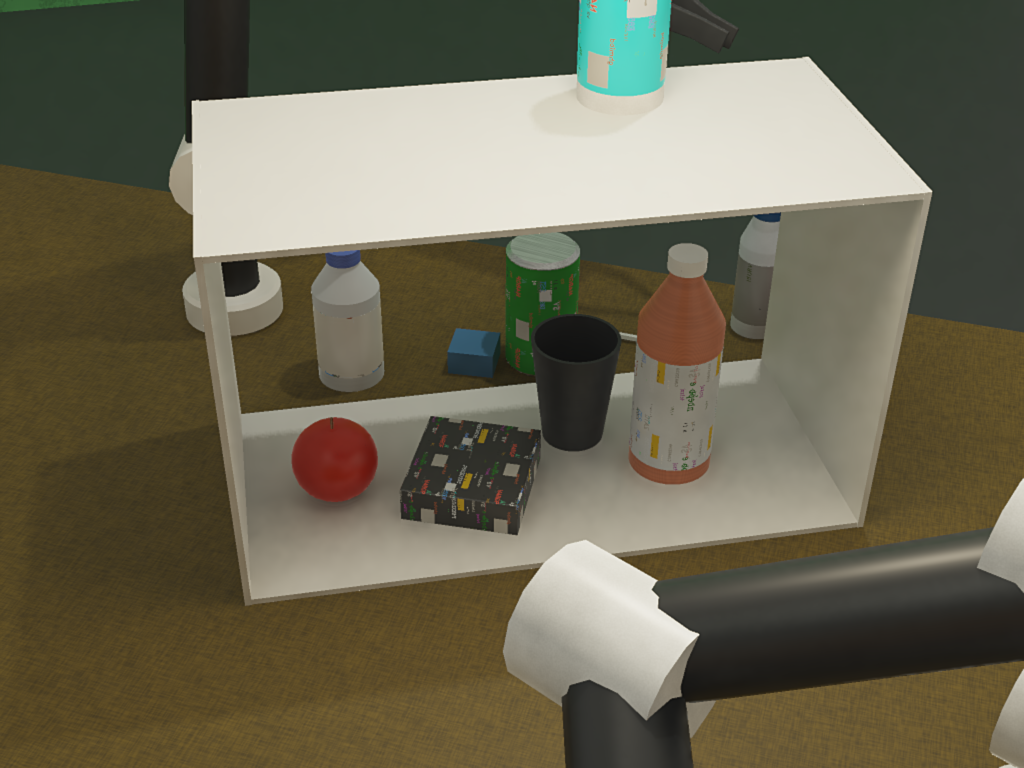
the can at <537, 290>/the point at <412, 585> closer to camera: the point at <412, 585>
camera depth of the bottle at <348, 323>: 1215 millimeters
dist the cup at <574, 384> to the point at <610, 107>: 230 millimeters
